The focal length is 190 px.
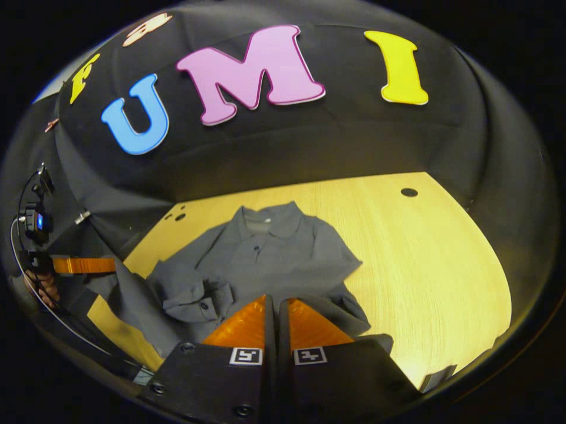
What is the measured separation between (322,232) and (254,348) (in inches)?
13.53

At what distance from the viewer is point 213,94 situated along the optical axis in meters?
0.401

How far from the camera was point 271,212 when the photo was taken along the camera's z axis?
1.690ft

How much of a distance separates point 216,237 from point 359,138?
1.650ft

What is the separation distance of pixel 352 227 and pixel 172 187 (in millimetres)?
706

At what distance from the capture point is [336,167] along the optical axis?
23.01 inches

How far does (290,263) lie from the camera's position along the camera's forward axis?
0.339 metres

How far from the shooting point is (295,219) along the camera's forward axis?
46.0cm

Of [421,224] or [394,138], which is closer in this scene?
[421,224]

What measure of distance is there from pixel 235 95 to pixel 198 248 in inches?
18.25

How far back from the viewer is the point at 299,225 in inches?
17.38

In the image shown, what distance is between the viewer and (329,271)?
0.304 meters

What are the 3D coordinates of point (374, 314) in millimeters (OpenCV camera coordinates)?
(143, 176, 227)

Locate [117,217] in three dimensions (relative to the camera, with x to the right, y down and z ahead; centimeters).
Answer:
(-83.8, 2.5, 68.9)

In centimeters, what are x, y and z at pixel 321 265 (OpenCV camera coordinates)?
(6.9, 10.6, 31.8)

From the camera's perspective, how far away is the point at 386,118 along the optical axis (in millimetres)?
411

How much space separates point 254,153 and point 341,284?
481 millimetres

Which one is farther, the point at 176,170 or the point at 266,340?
the point at 176,170

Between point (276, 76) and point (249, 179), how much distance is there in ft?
1.343

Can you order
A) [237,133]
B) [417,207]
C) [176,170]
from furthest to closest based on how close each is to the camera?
[176,170] → [237,133] → [417,207]

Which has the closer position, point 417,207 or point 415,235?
point 415,235

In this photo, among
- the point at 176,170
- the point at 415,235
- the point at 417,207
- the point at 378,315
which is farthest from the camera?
the point at 176,170

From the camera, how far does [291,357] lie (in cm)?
6.2
